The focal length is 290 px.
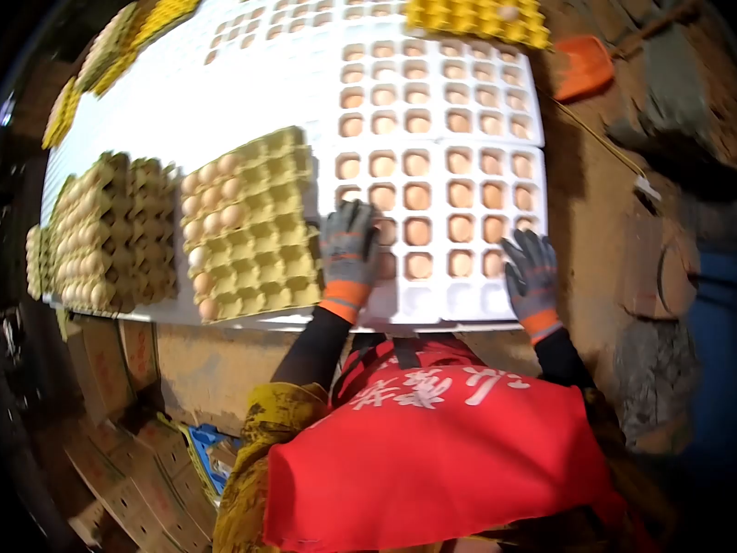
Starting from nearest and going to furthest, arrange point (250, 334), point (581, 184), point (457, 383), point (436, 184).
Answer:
point (457, 383) < point (436, 184) < point (581, 184) < point (250, 334)

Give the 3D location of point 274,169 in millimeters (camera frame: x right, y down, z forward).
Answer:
(-158, -176, 429)

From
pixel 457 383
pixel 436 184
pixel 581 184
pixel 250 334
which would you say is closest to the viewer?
pixel 457 383

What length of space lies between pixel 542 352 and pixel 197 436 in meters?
2.425

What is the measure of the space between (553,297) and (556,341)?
0.070 m

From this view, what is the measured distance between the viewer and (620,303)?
1162 mm

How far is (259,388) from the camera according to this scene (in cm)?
31.4

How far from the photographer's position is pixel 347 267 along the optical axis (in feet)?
1.252

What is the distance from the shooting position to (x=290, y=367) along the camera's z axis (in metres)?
0.366

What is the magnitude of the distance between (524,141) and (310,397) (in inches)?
20.15

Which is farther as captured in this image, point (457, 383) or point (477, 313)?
point (477, 313)

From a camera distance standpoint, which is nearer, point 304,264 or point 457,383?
point 457,383

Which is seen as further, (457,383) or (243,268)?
(243,268)

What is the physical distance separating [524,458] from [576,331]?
1546 millimetres

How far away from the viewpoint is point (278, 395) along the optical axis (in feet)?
1.001

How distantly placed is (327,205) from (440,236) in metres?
0.190

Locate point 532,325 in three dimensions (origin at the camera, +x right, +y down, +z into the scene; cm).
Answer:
(24.7, 7.4, 37.5)

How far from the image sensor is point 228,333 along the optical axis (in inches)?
61.43

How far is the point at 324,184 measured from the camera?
17.75 inches

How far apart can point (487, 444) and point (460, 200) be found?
38.1 cm

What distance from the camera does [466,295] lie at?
1.553 ft

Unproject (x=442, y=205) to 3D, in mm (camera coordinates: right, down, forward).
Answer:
(115, -113, 429)

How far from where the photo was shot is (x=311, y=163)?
17.37 inches
